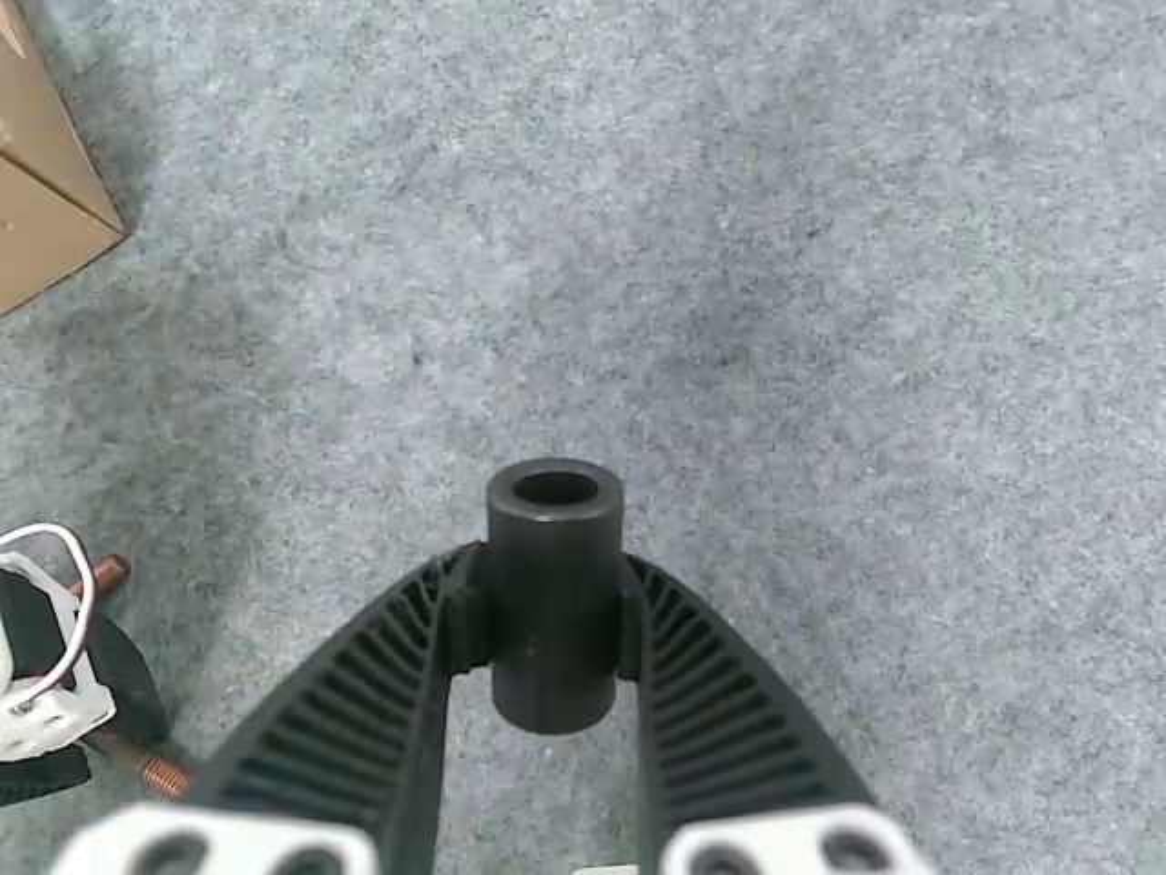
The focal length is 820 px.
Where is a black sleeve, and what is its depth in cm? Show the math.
Location: (556, 591)
Opposite edges: (494, 596), (620, 596)
Apparent size = 620 - 494 = 126 px
Physical size: about 1.8 cm
Distance = focal length * physical size / apparent size = 820 * 1.8 / 126 = 11.7 cm
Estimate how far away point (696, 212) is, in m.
0.294
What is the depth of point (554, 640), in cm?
11.7
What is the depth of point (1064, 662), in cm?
25.2
